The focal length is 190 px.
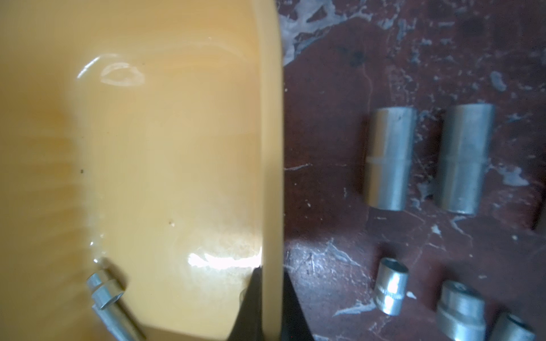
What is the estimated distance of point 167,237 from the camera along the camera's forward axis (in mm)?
136

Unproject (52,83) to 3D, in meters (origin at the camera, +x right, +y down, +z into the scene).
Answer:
(-0.138, -0.050, 0.122)

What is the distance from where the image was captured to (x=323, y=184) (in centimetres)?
11.7

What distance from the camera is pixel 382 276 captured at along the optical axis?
4.25 inches

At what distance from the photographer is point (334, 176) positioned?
0.115 metres

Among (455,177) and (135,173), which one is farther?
(135,173)

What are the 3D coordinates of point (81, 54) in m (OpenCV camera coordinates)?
(-0.120, -0.068, 0.123)

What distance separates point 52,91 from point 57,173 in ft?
0.165

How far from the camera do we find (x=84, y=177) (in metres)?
0.140

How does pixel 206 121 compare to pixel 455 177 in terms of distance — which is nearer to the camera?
pixel 455 177

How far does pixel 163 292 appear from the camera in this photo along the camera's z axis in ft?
0.470

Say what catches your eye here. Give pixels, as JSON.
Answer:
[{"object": "yellow storage box", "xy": [270, 147]}]

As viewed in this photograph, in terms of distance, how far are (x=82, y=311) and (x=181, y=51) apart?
0.188 meters

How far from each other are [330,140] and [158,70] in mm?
114

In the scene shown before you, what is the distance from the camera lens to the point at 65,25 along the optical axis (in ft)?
0.355

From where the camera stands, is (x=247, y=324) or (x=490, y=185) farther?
(x=490, y=185)

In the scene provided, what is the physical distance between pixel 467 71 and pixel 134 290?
0.824ft

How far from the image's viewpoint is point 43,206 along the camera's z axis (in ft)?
0.412
